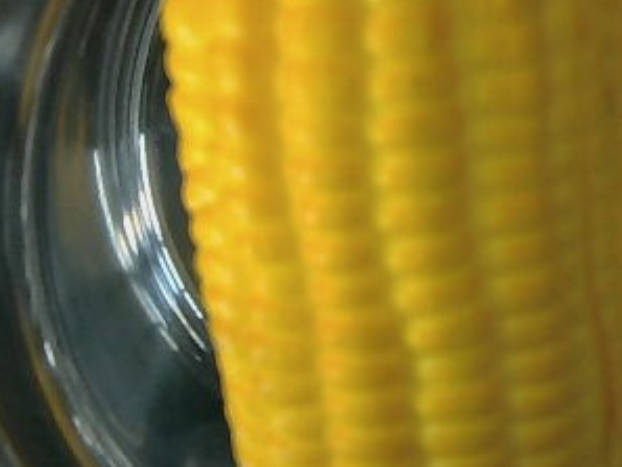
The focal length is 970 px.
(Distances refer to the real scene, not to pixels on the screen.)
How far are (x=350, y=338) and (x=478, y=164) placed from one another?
0.068 ft

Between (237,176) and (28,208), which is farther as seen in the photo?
(28,208)

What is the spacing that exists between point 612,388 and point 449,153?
35 millimetres

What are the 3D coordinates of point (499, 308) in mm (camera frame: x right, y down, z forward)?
(18, 7, 92)

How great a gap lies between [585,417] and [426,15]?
0.045 meters

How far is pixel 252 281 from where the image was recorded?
9.6 cm

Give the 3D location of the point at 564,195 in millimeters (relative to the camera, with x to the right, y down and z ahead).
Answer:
(24, -4, 92)

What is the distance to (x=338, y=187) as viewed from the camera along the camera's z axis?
89mm

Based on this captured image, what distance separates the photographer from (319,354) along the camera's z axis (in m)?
0.095

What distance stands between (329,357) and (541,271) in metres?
0.022

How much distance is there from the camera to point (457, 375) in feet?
0.304

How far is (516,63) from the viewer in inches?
3.45

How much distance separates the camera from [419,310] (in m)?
0.091

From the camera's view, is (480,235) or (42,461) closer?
(480,235)

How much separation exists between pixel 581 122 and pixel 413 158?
0.018 m

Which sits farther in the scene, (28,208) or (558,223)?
(28,208)

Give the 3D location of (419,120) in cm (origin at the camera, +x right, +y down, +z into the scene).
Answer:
(1.0, -1.0, 8.7)

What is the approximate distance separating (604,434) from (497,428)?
1.6 centimetres

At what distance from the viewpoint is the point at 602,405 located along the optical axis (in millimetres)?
102

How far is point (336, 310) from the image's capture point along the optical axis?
0.304ft

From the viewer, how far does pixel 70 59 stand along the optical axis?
0.622 ft
